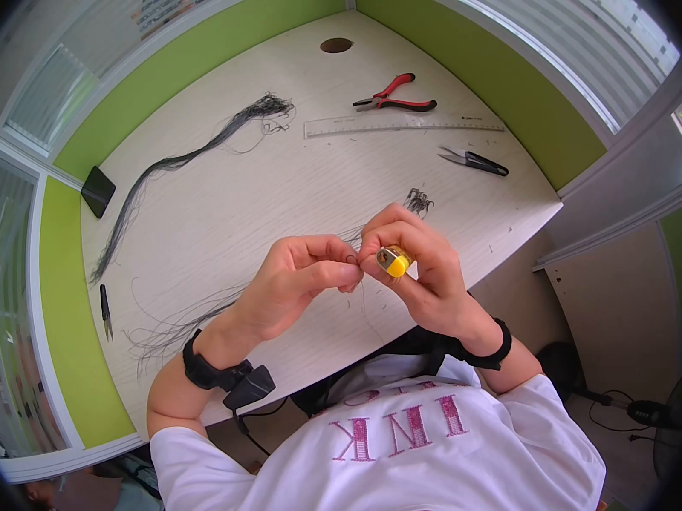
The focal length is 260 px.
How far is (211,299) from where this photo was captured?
1.006ft

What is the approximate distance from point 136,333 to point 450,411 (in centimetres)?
43.9

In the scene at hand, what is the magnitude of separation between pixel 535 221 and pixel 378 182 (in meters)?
0.23

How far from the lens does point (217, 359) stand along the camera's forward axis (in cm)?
21.4

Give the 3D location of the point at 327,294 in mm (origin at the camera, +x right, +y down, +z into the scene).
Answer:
(-15, 45, 295)

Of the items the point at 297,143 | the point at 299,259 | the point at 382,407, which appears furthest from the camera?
the point at 297,143

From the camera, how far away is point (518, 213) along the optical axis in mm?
290

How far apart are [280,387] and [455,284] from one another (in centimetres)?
22.9

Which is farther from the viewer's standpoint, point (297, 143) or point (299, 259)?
point (297, 143)

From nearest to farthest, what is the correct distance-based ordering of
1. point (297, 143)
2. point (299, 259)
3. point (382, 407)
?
point (299, 259) → point (382, 407) → point (297, 143)

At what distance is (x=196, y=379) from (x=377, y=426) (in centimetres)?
18.9

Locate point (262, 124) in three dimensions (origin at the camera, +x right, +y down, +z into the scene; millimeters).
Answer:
(-118, -199, 350)

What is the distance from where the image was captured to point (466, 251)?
0.947ft

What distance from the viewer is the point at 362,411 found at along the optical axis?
242 millimetres

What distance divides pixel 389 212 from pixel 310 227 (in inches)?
5.50

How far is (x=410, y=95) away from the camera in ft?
1.09

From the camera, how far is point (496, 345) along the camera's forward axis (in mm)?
225

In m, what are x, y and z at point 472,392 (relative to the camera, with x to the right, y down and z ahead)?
(0.142, 0.148, 0.229)

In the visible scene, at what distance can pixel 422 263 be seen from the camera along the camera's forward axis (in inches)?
7.03

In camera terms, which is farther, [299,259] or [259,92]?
[259,92]

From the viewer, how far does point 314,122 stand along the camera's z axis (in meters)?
0.34

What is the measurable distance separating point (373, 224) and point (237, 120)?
12.41 inches
